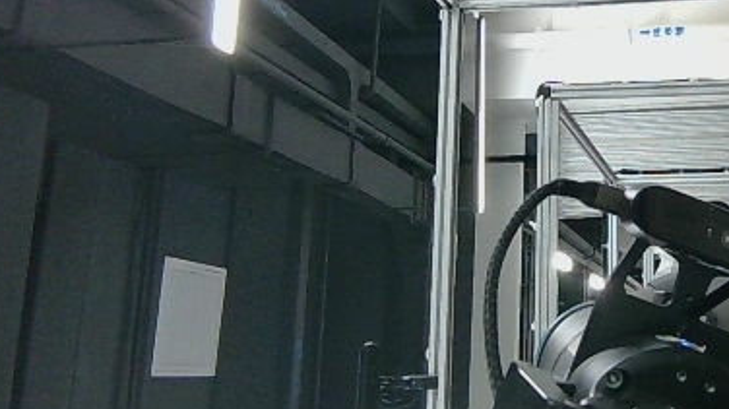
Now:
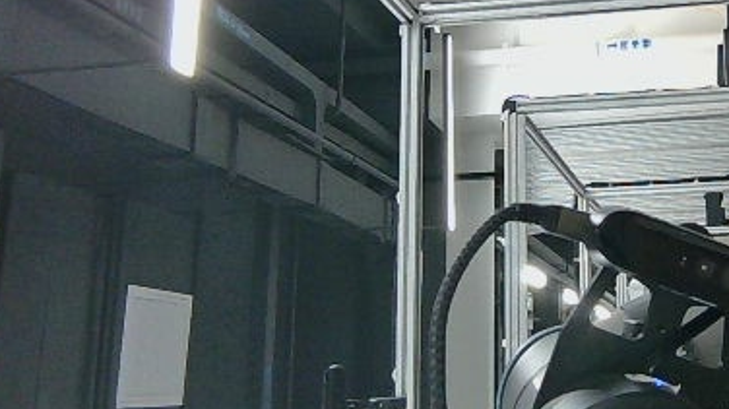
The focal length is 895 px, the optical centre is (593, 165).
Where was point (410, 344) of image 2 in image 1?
[442, 324]
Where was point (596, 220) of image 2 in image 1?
moved
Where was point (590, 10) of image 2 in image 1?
out of view
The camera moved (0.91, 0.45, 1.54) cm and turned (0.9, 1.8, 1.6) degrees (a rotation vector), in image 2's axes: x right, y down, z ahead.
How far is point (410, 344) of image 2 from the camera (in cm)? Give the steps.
In image 1: (442, 324)
Lens distortion: small
Without the rotation = (442, 324) rotated by (-0.9, -1.8, -1.6) degrees = (417, 344)
Shift in x = 417 - 410 = 7 px, too small to triangulate
Depth ≈ 145.1 cm
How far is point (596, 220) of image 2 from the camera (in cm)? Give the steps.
In image 1: it moved, so can't triangulate
Depth ≈ 33.8 cm
